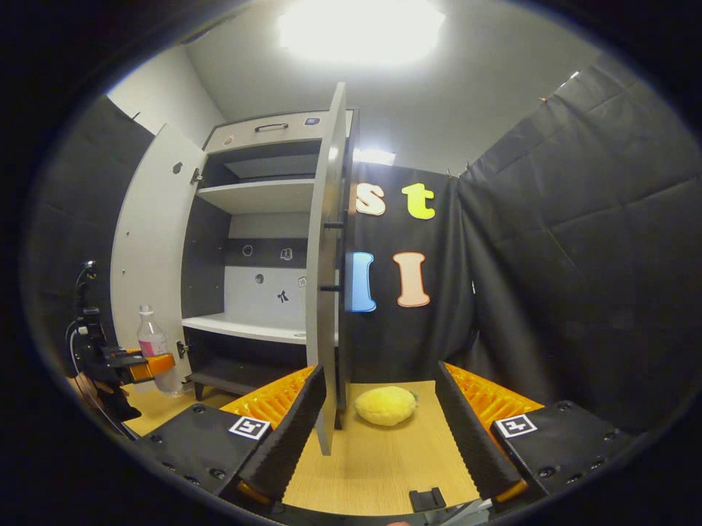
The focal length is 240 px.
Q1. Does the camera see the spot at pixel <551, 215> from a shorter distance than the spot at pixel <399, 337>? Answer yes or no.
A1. Yes

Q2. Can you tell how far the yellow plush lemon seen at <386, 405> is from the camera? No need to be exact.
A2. 56 cm

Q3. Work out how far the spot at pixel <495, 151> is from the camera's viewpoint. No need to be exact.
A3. 91 cm

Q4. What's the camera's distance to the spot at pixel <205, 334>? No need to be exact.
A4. 71 cm

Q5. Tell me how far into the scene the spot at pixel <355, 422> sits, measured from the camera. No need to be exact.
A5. 59 cm

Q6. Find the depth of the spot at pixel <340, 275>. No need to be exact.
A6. 55 cm

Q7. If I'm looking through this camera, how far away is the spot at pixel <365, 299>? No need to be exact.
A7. 105 cm

